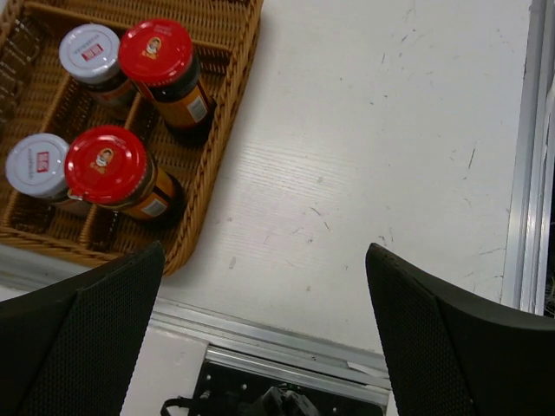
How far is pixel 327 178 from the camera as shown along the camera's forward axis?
0.416 metres

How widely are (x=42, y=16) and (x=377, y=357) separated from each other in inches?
22.28

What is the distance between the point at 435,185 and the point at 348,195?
109mm

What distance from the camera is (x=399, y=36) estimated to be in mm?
456

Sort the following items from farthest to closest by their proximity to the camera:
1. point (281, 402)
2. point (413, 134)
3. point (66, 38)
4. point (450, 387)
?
1. point (413, 134)
2. point (66, 38)
3. point (281, 402)
4. point (450, 387)

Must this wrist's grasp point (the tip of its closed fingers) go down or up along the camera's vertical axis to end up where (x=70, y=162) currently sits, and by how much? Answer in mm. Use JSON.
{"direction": "up", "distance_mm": 57}

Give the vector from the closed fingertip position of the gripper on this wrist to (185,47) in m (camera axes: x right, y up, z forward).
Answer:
(-0.073, 0.160, 0.141)

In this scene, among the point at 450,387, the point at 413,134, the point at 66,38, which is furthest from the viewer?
the point at 413,134

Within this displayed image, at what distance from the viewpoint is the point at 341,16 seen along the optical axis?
463mm

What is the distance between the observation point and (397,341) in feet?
0.358

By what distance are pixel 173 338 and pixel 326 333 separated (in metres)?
0.170

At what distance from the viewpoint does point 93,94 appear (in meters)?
0.365

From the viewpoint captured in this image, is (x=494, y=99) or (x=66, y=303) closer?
(x=66, y=303)

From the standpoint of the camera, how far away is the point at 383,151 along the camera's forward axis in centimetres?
42.3

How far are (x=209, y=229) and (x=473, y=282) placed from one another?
1.035 feet

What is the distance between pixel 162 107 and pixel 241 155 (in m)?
0.119

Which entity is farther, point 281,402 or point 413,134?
point 413,134

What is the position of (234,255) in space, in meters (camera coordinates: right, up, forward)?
(-0.050, -0.049, 0.398)

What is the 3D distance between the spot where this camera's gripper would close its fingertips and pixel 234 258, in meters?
0.254

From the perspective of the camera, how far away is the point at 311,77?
1.456 feet

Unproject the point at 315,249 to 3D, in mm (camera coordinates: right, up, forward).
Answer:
(44, -42, 399)

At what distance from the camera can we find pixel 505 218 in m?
0.406

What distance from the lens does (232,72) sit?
0.381 meters

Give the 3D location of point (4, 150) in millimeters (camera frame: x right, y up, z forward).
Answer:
(-337, 78, 415)

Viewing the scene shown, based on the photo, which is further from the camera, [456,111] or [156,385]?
[456,111]

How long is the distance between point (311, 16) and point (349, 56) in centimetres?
8.0

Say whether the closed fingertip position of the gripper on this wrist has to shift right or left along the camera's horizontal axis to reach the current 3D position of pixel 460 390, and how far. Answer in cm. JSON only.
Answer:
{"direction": "right", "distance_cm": 4.6}
